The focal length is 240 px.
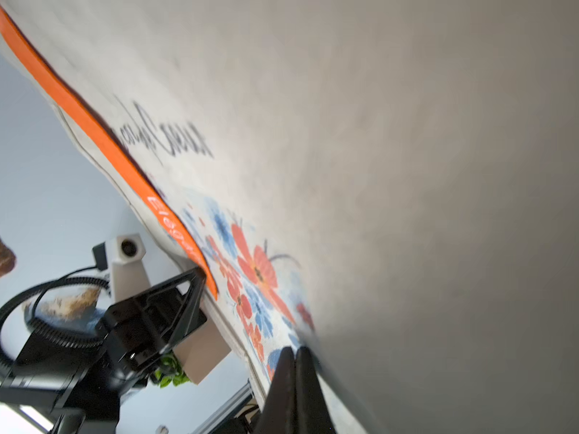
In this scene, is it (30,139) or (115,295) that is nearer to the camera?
(115,295)

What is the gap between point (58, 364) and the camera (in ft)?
0.828

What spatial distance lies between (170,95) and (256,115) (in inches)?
1.26

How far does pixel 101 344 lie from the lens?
0.277 metres

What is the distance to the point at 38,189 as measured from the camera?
1.506 feet

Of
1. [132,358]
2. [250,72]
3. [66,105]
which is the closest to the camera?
[250,72]

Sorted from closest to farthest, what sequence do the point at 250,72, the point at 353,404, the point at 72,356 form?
the point at 250,72 → the point at 353,404 → the point at 72,356

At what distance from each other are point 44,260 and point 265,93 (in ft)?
2.116

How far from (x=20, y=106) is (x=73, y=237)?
0.736 ft

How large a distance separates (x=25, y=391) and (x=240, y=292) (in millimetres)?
256

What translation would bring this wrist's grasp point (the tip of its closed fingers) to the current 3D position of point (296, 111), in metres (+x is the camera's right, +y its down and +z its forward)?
(-0.003, -0.070, -0.050)

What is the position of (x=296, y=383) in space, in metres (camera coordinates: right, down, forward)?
(0.002, 0.047, 0.073)

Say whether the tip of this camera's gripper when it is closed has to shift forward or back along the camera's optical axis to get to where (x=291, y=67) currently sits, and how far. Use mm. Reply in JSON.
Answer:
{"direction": "back", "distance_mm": 52}

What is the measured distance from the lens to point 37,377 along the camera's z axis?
24.1 centimetres

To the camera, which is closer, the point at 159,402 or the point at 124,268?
the point at 124,268

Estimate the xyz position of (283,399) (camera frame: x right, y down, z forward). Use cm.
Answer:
(-0.1, 4.7, 6.6)

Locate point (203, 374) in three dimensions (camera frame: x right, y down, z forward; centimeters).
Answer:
(-16.8, 28.9, 48.2)

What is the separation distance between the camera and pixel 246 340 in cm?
21.7

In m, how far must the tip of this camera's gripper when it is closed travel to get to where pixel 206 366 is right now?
0.477

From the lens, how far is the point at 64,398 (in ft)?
0.838

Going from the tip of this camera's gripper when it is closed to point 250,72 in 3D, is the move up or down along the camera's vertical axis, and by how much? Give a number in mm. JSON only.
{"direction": "up", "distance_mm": 77}

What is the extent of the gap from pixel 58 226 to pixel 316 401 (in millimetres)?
615

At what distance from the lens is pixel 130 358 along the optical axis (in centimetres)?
23.6

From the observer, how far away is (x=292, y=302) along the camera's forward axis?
9.4cm

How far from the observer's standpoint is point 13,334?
0.479 m

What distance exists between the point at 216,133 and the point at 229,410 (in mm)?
939
